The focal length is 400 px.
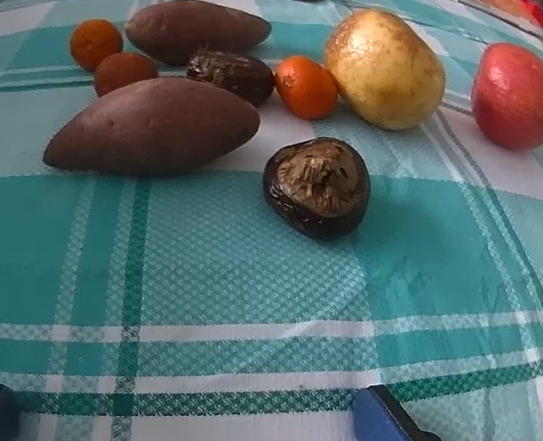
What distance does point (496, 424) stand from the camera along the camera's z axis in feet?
0.371

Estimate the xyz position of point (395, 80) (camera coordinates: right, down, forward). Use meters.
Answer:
(0.061, -0.066, 0.178)

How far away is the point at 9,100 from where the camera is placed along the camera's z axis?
18.7 cm

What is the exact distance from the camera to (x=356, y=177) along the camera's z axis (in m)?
0.146

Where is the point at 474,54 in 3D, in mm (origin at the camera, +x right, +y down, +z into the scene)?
(214, -172, 353)

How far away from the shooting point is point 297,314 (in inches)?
5.07

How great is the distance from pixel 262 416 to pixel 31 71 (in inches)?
9.27

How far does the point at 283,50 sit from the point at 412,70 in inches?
4.26

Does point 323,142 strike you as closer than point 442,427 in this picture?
No

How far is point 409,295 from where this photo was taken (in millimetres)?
141

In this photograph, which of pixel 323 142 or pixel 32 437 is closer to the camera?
pixel 32 437

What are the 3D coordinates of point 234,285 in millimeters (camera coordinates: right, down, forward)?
(-12, 21, 132)

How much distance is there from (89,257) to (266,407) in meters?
0.078

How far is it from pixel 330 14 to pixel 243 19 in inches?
5.39

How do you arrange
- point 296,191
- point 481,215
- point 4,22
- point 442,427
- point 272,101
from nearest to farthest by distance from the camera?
point 442,427 → point 296,191 → point 481,215 → point 272,101 → point 4,22

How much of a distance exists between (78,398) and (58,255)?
2.12 inches

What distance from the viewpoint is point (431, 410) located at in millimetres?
114

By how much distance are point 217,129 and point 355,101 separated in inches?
3.18

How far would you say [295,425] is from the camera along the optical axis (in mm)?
105

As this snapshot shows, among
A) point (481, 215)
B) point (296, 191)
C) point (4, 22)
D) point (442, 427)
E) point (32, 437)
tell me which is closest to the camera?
point (32, 437)

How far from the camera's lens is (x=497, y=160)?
221mm

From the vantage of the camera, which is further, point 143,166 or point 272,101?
point 272,101

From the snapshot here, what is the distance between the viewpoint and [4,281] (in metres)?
0.117
